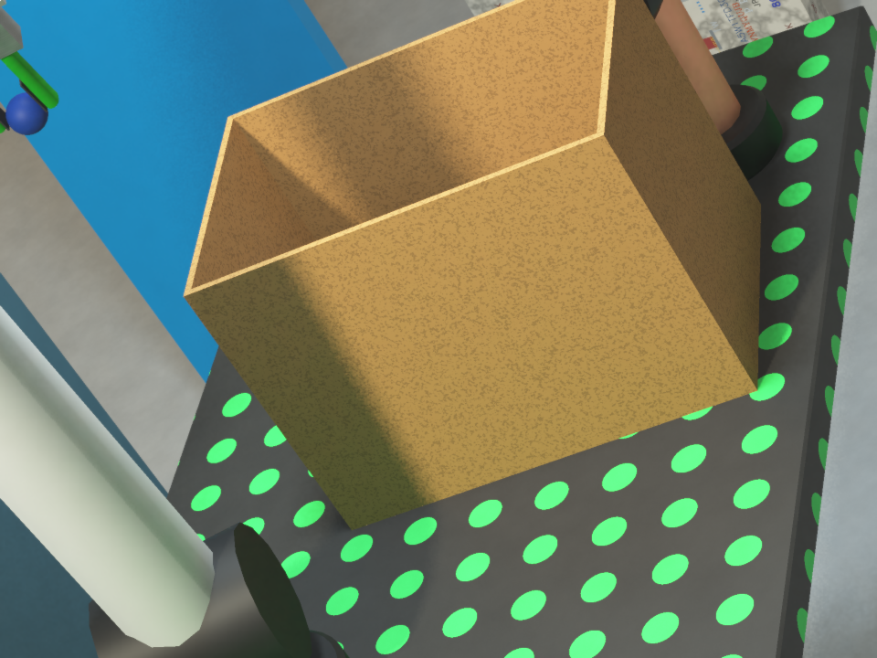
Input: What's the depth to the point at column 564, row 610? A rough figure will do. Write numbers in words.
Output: Six feet.
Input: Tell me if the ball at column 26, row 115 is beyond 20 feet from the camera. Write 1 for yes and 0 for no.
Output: 0
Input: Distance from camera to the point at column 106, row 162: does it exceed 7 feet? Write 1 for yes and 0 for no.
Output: 1
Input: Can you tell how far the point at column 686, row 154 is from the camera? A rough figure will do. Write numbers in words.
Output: Seven feet.
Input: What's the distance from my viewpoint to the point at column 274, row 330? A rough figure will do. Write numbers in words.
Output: Seven feet.
